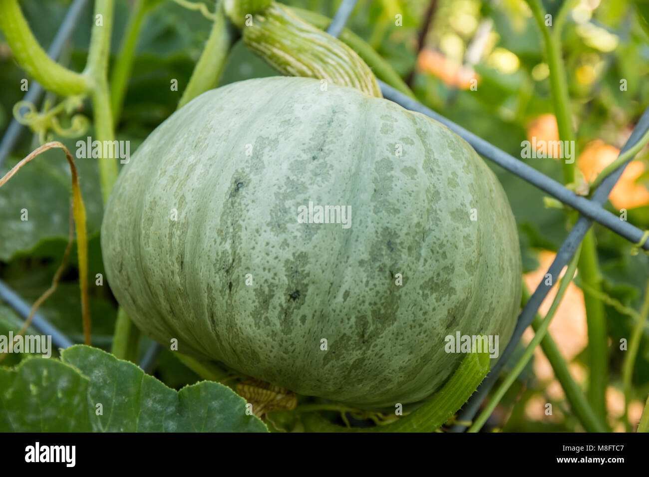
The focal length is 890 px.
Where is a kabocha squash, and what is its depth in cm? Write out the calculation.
Position in the image: (302, 262)
Opposite edges: (111, 200), (516, 282)
Size in pixels = sqrt((516 - 111)^2 + (282 - 200)^2) = 413 px
Physical size: about 18.5 cm
Distance = focal length * physical size / size in pixels = 890 * 18.5 / 413 = 39.9 cm
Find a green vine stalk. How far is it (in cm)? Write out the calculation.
Position in the image: (527, 350)
Opposite edges: (476, 431), (578, 250)
Size in pixels = sqrt((578 - 476)^2 + (431 - 250)^2) = 208 px
Physical size: about 10.4 cm
Distance = focal length * physical size / size in pixels = 890 * 10.4 / 208 = 44.5 cm
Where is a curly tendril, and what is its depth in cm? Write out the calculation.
Position in the image: (52, 119)
Opposite edges: (13, 116), (90, 120)
Size in pixels = sqrt((90 - 13)^2 + (120 - 116)^2) = 77 px
Physical size: about 4.7 cm
Distance = focal length * physical size / size in pixels = 890 * 4.7 / 77 = 54.3 cm
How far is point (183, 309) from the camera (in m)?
0.410
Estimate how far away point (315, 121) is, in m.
0.403
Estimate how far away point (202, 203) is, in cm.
40.1
